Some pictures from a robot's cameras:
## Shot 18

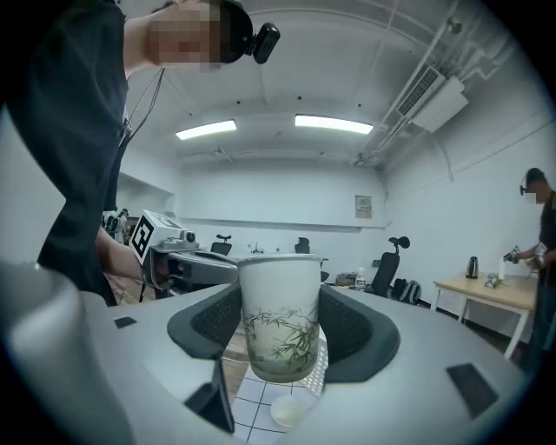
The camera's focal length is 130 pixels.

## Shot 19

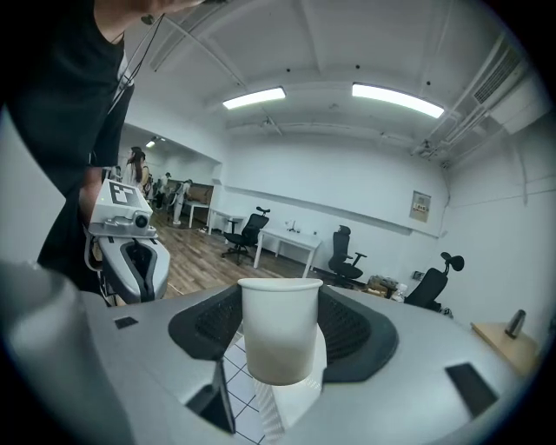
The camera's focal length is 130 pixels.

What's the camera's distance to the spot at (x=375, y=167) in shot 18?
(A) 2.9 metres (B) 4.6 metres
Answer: A
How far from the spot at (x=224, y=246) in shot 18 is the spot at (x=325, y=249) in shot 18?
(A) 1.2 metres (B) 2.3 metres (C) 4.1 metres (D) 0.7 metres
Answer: B
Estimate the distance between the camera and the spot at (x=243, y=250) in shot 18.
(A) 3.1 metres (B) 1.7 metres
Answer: A
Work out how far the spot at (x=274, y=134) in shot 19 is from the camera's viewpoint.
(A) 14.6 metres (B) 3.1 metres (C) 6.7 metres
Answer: B
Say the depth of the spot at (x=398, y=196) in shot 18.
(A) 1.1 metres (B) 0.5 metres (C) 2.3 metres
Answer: C
